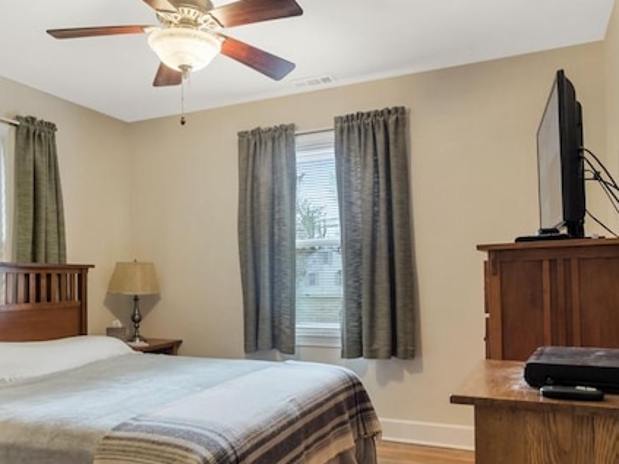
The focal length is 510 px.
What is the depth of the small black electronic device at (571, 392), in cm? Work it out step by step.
Opposite edges: (539, 392), (604, 394)
True size ≈ 12.3 cm
Size in the image = sqrt((604 - 539)^2 + (394 - 392)^2) = 65 px
Depth = focal length * true size / size in the image = 510 * 12.3 / 65 = 96.5 cm
